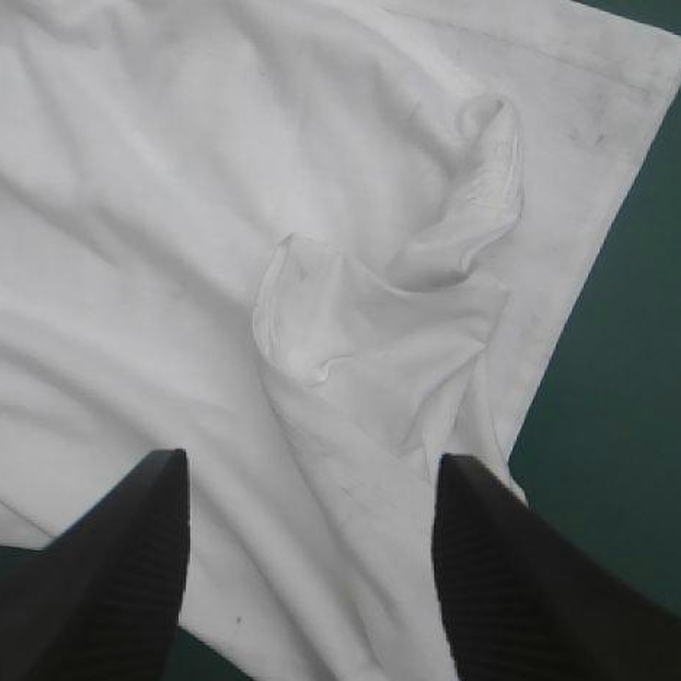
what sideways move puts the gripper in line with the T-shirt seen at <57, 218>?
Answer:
Left 11.2 cm
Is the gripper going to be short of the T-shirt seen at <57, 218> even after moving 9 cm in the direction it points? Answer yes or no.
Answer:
Yes
